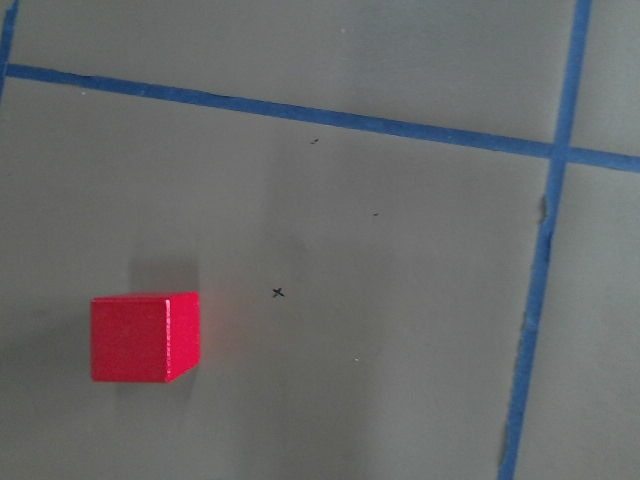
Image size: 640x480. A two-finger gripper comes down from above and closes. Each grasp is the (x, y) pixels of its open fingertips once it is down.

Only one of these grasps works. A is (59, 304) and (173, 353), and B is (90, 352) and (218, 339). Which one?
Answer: B

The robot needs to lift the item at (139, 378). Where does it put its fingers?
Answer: [[154, 390], [174, 274]]

